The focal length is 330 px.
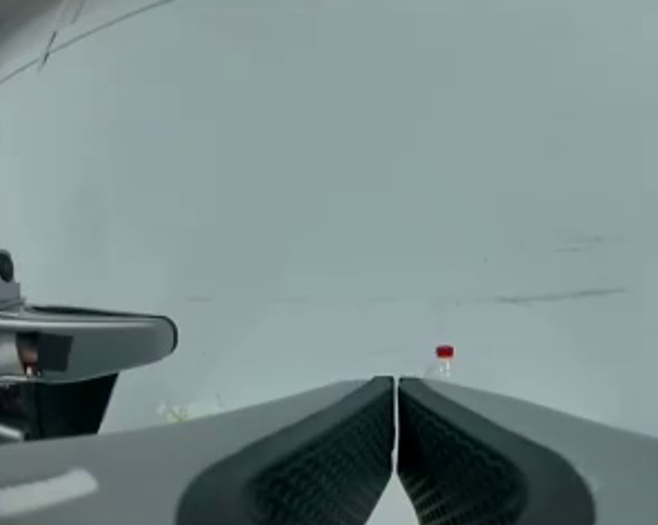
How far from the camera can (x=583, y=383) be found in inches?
21.35

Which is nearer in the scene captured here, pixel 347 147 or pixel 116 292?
pixel 347 147

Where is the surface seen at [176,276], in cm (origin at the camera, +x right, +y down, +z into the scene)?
(-39.1, 4.2, 85.8)

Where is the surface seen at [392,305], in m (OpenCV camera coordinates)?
(0.129, 0.091, 0.687)

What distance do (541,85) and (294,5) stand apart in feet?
2.431

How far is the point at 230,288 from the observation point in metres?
0.807

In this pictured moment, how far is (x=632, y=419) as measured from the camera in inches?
19.52

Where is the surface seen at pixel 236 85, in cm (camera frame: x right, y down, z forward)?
(-27.2, -48.2, 86.4)

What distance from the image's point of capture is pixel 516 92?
634mm

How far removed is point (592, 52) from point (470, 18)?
334mm

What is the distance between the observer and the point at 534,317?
591mm

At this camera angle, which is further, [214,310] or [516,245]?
[214,310]

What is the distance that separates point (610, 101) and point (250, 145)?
2.959 feet

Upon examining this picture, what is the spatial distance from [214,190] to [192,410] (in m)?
0.514

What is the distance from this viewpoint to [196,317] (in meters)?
0.828

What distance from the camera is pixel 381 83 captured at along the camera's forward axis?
0.739m

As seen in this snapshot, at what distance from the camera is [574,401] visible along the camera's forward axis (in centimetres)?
54.5

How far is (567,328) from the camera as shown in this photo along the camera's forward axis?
56.5 cm

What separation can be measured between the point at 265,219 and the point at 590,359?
773 mm

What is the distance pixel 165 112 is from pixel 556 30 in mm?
1133

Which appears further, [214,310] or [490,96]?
[214,310]
